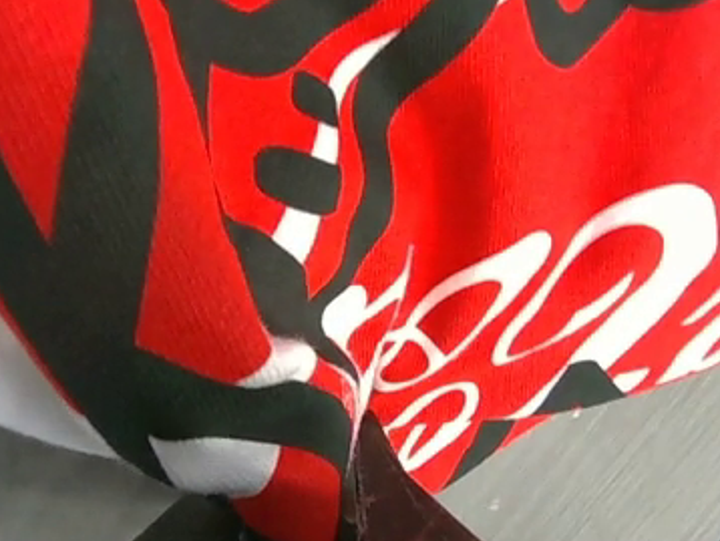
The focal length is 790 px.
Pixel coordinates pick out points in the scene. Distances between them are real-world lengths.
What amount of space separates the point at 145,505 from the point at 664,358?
4.17 inches

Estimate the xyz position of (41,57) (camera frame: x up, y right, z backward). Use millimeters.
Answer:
(17, -25, -62)

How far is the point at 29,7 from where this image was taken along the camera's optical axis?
61 millimetres

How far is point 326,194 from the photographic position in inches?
3.86

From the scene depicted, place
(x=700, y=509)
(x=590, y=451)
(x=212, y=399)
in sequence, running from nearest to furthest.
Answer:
(x=212, y=399), (x=590, y=451), (x=700, y=509)

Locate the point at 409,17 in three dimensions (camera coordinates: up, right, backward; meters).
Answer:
(0.031, 0.006, -0.099)

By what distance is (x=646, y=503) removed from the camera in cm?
28.3

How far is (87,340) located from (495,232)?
0.068 m

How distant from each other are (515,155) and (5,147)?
0.237 feet

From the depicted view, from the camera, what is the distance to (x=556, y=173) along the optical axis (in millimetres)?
121

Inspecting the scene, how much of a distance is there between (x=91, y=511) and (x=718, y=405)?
8.75 inches

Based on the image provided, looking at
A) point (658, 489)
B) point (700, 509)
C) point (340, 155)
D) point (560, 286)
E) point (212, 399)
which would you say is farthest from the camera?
point (700, 509)

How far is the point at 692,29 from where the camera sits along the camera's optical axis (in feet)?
0.402

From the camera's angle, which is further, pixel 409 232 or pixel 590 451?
pixel 590 451

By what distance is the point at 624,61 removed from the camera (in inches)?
4.71

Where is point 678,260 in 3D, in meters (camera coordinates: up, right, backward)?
(0.002, 0.056, -0.140)

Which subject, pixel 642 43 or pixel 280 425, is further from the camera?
pixel 642 43

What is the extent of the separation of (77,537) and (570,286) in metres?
0.100

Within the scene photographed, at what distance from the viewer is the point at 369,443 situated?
0.384 feet

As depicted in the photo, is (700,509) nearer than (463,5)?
No

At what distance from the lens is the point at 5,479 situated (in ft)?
0.416

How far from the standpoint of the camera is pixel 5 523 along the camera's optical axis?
131mm

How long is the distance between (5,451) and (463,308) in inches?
3.09
